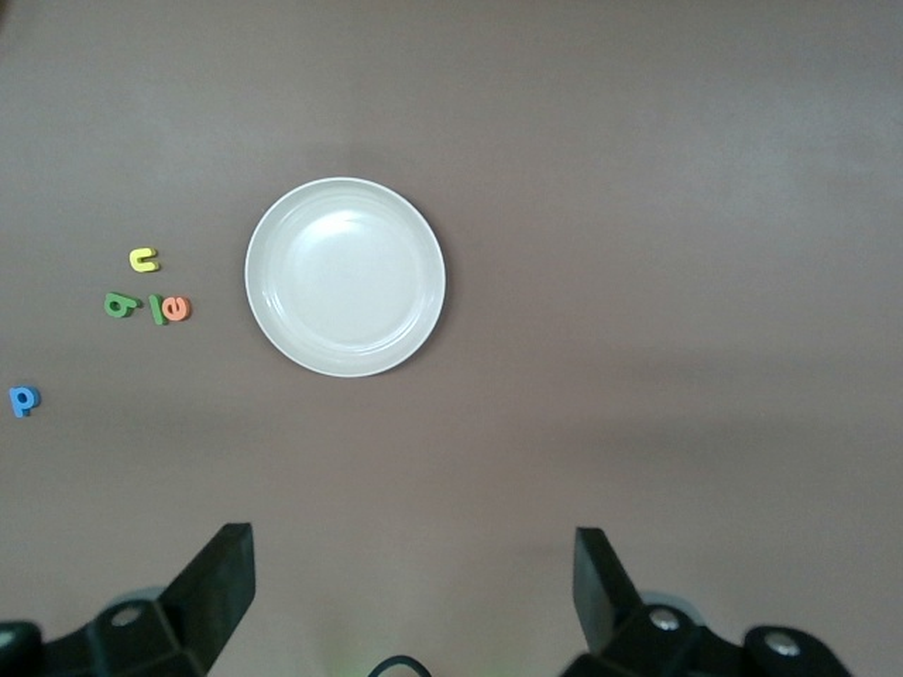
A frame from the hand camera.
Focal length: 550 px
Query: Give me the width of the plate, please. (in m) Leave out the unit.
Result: 0.199
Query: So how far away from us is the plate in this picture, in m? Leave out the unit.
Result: 0.559
